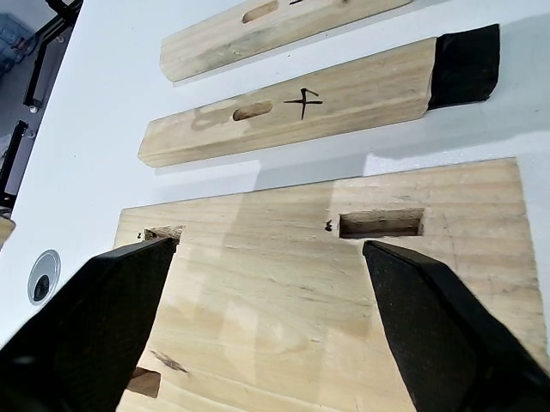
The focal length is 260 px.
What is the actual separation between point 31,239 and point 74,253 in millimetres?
101

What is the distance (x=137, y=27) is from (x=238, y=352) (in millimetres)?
393

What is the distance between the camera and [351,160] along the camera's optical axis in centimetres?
15.8

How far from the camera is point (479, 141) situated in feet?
0.426

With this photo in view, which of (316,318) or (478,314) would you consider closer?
(478,314)

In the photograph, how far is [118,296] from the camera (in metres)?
0.066

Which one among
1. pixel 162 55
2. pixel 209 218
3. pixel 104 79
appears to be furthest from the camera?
pixel 104 79

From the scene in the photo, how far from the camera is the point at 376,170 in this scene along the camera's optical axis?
149 millimetres

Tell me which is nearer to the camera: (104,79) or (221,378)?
(221,378)

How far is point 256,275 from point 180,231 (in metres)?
0.066

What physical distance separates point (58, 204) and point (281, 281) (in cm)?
30.9

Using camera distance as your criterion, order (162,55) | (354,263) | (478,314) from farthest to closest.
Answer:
(162,55) > (354,263) > (478,314)

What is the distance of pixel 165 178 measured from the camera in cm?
23.1

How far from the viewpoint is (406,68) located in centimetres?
13.8

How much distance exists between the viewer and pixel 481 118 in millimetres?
132

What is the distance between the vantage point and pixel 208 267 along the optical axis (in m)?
0.156

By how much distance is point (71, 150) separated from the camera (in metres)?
0.321

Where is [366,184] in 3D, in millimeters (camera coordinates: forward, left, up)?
(127, -45, 20)

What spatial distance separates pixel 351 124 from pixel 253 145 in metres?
0.069

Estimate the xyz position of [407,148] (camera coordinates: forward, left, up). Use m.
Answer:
(0.145, -0.074, 0.042)

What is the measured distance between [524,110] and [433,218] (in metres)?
0.076

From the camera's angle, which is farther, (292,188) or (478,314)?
(292,188)

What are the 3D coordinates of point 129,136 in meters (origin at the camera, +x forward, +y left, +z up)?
(0.272, 0.151, 0.092)
